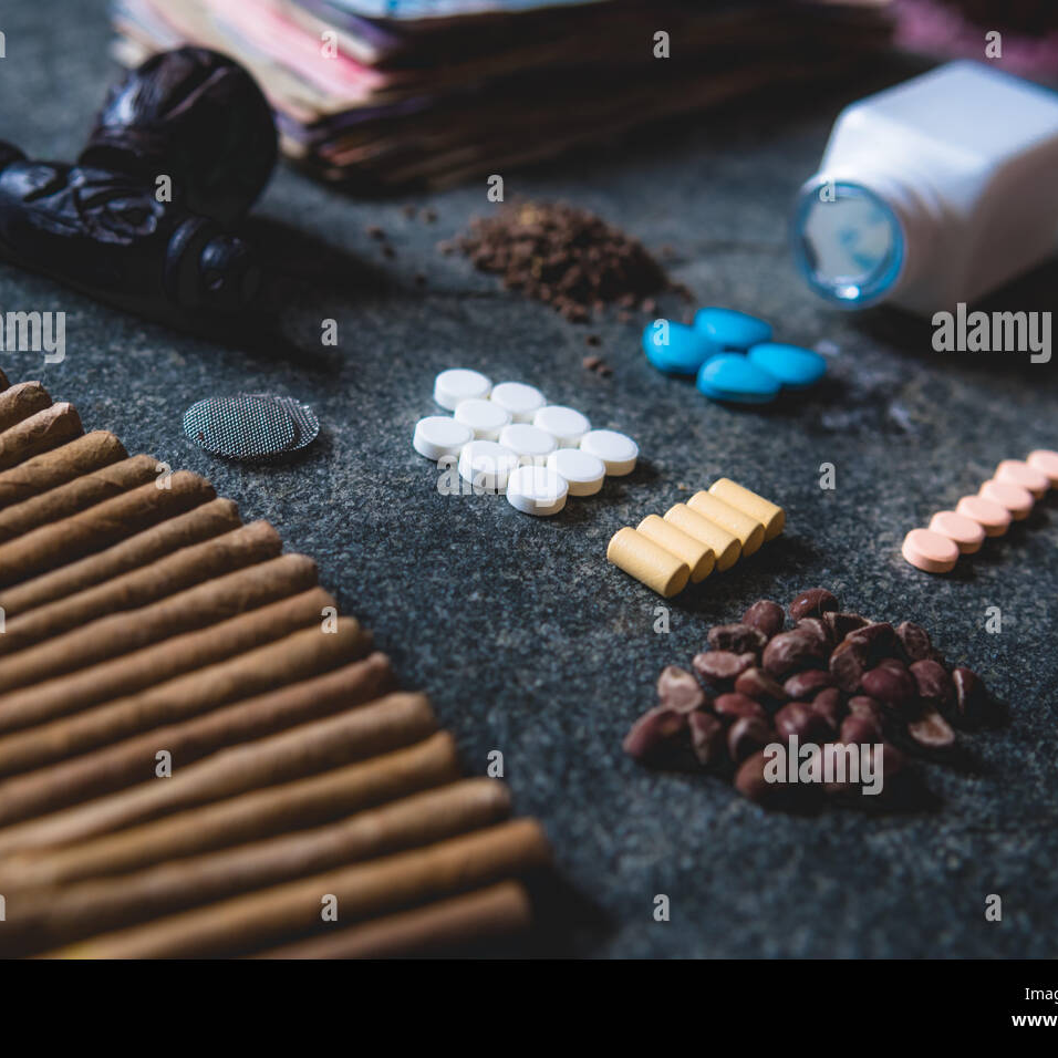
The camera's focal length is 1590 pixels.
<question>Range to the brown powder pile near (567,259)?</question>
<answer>Roughly 33.6 centimeters.</answer>
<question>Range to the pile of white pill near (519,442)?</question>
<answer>Roughly 28.6 centimeters.</answer>
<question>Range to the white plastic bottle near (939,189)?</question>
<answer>Roughly 31.5 centimeters.</answer>
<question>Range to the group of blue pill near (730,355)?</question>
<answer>Roughly 31.5 centimeters.</answer>
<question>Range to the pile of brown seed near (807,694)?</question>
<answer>Roughly 24.9 centimeters.</answer>
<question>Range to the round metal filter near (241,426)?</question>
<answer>Roughly 28.3 centimeters.</answer>
